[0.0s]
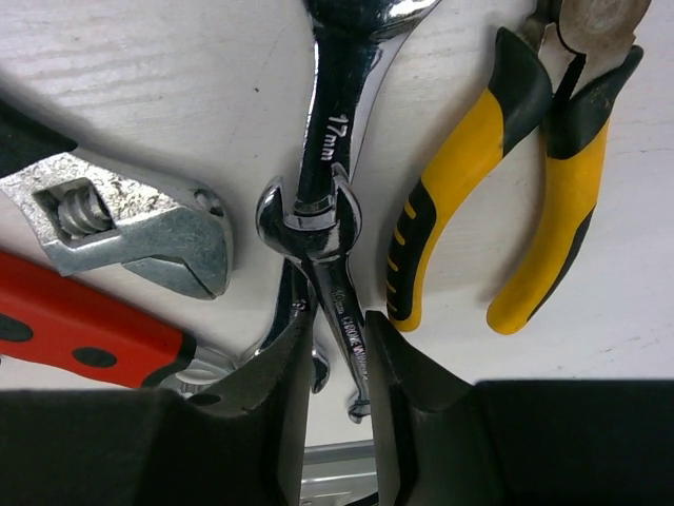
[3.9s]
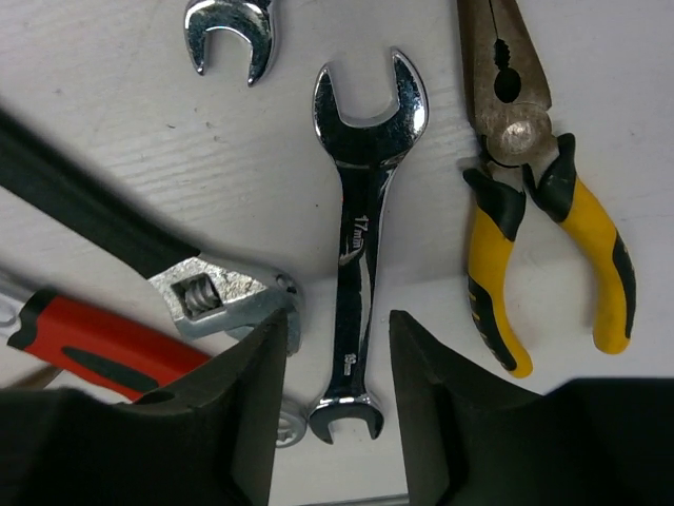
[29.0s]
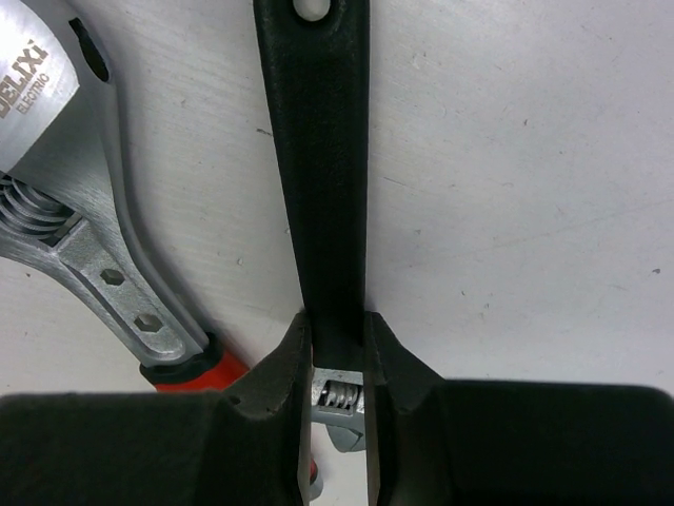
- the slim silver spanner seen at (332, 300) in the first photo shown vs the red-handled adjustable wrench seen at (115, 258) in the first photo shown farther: the slim silver spanner
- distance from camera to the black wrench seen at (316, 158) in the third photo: 10.3 cm
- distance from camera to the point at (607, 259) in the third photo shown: 14.3 cm
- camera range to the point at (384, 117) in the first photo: 10.7 cm
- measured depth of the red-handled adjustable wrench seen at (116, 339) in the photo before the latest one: 16.6 cm
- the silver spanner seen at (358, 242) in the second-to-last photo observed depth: 14.9 cm
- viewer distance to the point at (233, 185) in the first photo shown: 11.6 cm
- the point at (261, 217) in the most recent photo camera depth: 12.3 cm
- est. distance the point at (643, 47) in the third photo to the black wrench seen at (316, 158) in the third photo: 8.6 cm
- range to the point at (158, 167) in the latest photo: 11.1 cm
